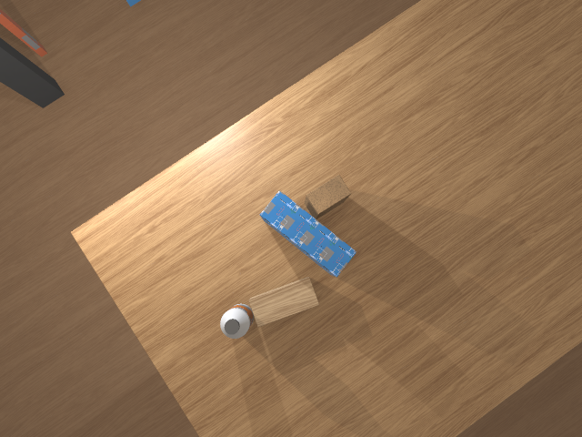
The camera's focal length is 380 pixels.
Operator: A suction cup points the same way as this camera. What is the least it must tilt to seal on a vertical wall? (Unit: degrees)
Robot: 84°.
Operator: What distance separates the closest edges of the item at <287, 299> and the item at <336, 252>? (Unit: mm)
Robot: 37 mm.
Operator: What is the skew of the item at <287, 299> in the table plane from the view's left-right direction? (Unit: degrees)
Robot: 20°.
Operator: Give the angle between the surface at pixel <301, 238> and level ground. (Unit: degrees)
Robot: 0°.
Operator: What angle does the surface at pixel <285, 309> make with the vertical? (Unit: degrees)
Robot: 90°.
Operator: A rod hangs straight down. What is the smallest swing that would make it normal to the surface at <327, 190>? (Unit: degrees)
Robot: 0°.
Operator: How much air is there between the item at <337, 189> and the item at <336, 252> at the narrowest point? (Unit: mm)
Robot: 12 mm.
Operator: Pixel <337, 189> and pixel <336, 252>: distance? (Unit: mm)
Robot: 135 mm.
